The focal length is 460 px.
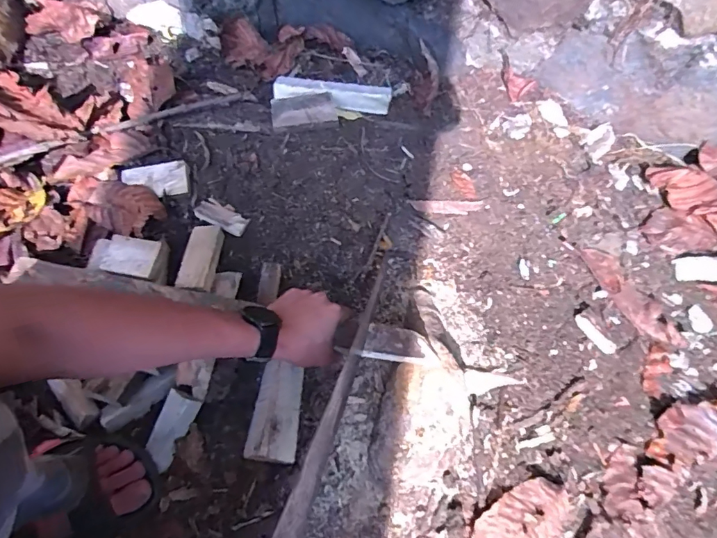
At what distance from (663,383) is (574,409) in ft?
0.439

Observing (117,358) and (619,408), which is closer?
(117,358)

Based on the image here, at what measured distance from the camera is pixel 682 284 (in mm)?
698

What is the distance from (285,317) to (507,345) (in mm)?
306

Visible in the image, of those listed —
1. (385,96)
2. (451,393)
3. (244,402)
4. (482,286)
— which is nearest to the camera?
(451,393)

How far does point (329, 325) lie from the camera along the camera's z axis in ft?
1.772

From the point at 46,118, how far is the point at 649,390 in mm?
959

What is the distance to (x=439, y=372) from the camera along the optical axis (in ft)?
1.795

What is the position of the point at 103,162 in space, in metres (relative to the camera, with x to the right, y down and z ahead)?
(-0.398, -0.166, 0.721)

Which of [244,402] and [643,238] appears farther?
[643,238]

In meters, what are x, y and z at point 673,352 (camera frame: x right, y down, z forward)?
(0.439, 0.116, 0.643)

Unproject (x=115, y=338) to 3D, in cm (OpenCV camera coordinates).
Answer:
(-20.5, 5.8, 38.9)

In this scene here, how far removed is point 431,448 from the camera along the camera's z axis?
1.770ft

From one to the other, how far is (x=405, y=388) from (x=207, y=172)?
1.517 ft

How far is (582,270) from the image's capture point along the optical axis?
690mm

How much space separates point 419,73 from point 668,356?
1.897 ft

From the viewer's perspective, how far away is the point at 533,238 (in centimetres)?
70.1

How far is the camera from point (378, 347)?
21.80 inches

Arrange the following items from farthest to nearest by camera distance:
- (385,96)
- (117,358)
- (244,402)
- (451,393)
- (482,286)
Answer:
(385,96), (482,286), (244,402), (451,393), (117,358)

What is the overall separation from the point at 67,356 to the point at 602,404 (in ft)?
2.042

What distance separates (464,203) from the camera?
0.715 metres

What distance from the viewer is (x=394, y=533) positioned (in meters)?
0.543
